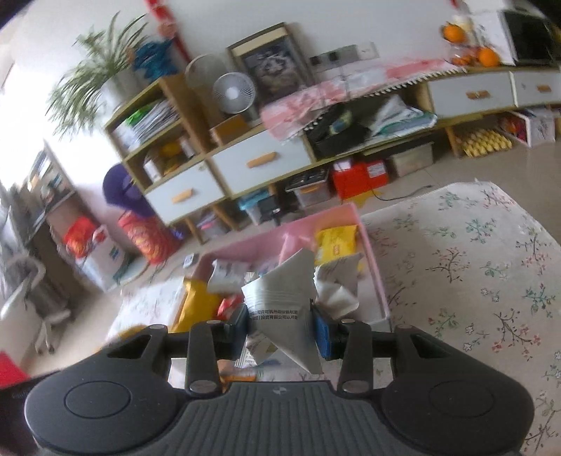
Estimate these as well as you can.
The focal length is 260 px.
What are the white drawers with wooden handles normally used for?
Storing things
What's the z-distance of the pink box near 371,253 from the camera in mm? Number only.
248
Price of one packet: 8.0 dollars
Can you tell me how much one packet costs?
8.0 dollars
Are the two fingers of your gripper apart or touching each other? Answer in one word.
Apart
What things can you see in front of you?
I can see a pink box of packets, a floral tablecloth, a leafy green plant and some orange fruit.
